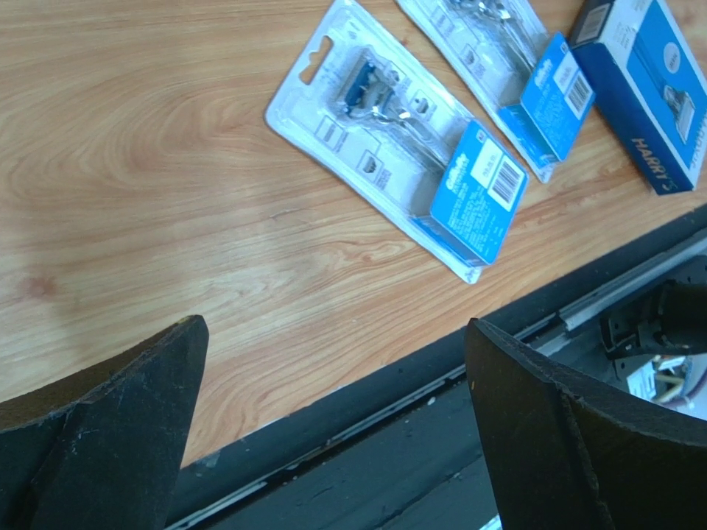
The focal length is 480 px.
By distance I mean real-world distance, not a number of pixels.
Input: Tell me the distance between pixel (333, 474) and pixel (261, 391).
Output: 3 inches
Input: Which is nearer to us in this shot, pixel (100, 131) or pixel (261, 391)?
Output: pixel (100, 131)
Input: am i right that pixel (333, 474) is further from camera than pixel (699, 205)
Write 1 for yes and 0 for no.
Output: 0
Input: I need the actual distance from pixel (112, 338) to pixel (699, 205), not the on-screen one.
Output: 24 inches
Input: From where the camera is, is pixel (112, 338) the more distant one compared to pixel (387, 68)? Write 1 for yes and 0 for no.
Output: 0
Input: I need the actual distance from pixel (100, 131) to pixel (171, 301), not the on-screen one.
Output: 4 inches
